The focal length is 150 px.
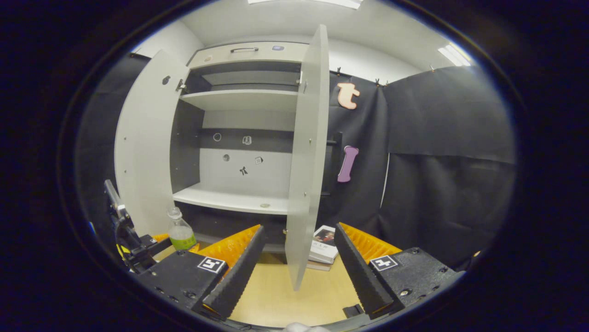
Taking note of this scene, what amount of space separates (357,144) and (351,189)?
37.0cm

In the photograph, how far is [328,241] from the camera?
0.605 metres

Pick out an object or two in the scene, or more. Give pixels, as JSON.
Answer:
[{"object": "bottle", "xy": [180, 233]}]

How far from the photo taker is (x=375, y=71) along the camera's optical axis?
91.2 cm

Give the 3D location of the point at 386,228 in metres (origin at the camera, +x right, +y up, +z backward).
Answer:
(0.732, -0.539, -0.926)

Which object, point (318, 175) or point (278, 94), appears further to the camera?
point (278, 94)

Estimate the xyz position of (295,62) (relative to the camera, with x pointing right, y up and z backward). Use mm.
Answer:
(2, 459, -420)

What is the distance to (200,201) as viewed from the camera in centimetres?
44.3

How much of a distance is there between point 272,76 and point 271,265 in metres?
0.958

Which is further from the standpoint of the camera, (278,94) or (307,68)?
(278,94)

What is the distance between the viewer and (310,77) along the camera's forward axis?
252mm

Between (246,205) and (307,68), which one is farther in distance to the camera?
(246,205)

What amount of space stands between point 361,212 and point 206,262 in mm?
1176

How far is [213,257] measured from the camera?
76 millimetres

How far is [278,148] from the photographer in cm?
64.5

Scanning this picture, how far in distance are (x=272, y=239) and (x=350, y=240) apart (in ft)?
2.044

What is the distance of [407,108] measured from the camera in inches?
29.06

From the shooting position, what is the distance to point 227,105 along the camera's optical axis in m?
0.545
